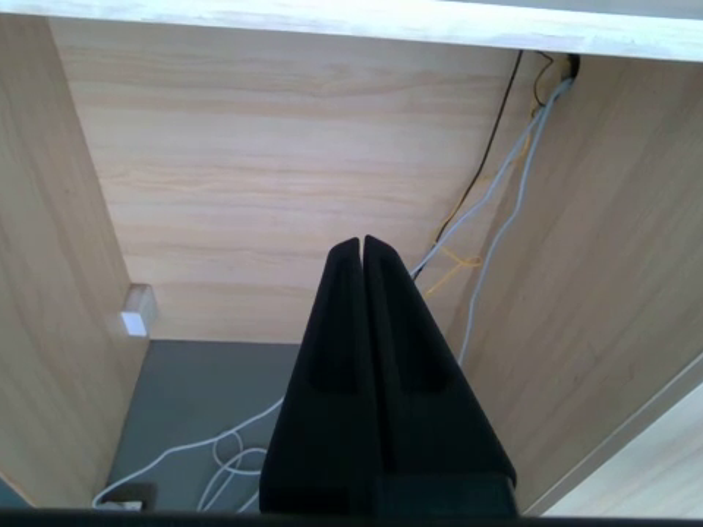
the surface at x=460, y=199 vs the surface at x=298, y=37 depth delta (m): 0.202
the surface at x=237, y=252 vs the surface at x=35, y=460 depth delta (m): 0.290
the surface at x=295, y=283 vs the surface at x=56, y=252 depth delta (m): 0.334
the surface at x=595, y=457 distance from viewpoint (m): 0.619
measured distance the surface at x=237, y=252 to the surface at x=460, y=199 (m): 0.444
